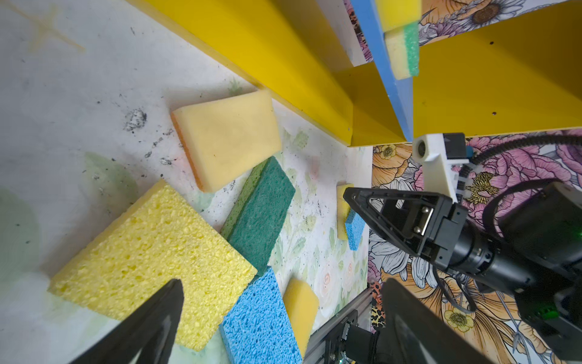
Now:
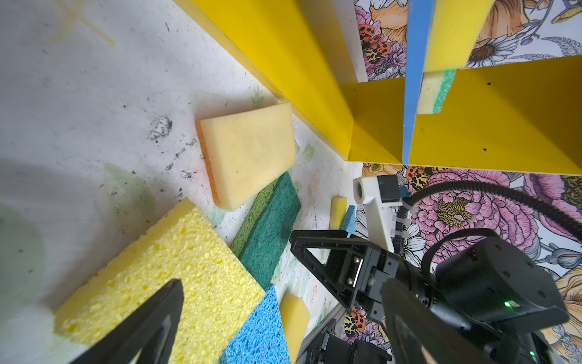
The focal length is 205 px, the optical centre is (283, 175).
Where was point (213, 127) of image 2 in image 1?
[183, 115]
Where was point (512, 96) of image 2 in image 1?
[520, 51]
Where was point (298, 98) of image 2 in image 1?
[280, 85]
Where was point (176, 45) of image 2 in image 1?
[143, 46]
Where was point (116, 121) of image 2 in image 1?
[92, 115]
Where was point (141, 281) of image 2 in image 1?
[122, 251]
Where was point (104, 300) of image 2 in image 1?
[90, 266]
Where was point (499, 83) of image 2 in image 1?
[501, 41]
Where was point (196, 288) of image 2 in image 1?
[180, 260]
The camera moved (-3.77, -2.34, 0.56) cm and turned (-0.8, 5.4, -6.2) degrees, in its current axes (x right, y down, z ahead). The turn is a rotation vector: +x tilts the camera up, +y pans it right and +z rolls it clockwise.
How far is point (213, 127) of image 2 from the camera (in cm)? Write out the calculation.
Same point in image 1: (183, 115)
Lens distortion: small
Corrected for the turn = (183, 115) rotated by (0.8, -5.4, 6.2) degrees = (165, 97)
Shift in x = 165 - 213 = -48 px
Pixels from centre = 165 - 283 = -118 px
Depth = (focal length · move right - pixels from centre · move ahead) / shift = (205 · (-3.77) - (-118) · 0.56) / (-48) = (-772.85 - (-66.08)) / (-48) = -706.77 / (-48) = 14.7 cm
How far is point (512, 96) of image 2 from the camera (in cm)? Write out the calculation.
Same point in image 1: (520, 51)
Lens distortion: small, but non-square pixels can throw off triangulation
Depth by eye ≈ 39.3 cm
